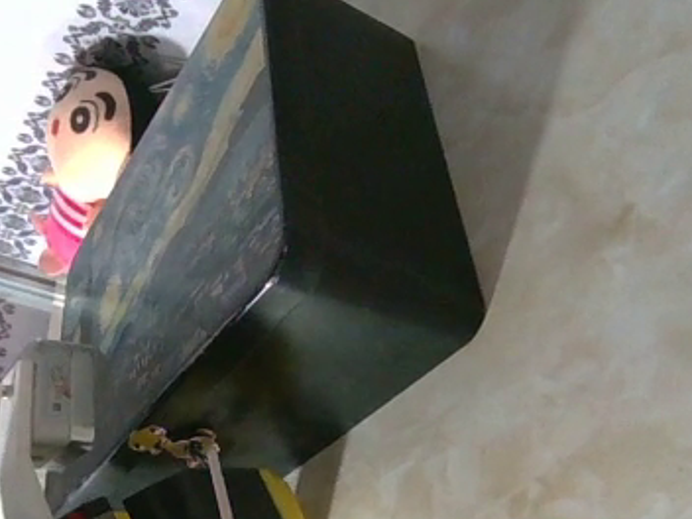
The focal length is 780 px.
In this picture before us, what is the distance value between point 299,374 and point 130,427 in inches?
2.77

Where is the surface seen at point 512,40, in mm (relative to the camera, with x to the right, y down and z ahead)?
(63, -84, 320)

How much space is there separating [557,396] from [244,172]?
128mm

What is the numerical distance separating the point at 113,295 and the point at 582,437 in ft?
0.759

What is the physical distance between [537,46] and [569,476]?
0.529 ft

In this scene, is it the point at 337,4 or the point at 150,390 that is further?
the point at 337,4

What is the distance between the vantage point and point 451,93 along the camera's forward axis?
344mm

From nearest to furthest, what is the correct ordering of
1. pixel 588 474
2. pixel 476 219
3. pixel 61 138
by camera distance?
pixel 588 474 < pixel 476 219 < pixel 61 138

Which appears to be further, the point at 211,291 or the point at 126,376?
the point at 126,376

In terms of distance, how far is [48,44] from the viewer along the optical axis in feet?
2.137

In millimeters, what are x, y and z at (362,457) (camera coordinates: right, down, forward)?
(7, 81, 314)

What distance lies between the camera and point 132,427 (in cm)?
28.5

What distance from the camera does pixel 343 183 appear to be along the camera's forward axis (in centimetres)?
26.9

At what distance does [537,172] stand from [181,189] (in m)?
0.142

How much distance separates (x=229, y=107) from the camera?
1.016 feet

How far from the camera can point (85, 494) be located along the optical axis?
12.10 inches

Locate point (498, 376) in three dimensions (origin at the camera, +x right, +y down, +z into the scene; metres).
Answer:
(0.051, 0.040, 0.267)

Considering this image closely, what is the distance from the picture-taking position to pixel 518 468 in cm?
24.7

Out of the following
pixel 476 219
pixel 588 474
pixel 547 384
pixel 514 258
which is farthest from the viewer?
pixel 476 219

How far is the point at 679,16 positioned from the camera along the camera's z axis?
25.6cm

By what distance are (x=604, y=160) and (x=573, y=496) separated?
106 mm

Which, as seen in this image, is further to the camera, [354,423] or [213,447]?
[354,423]

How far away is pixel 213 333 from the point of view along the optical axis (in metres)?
0.253
